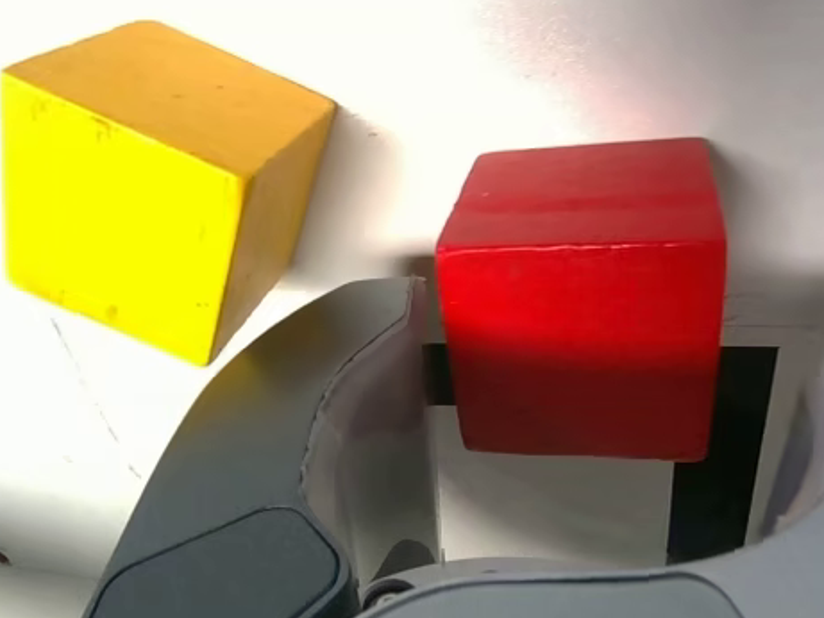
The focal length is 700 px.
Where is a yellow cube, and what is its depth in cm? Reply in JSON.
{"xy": [152, 177], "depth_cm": 10.6}
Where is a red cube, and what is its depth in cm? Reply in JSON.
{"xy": [581, 295], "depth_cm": 9.9}
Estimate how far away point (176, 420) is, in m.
0.20
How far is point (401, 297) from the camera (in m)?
0.11
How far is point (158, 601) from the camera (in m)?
0.07
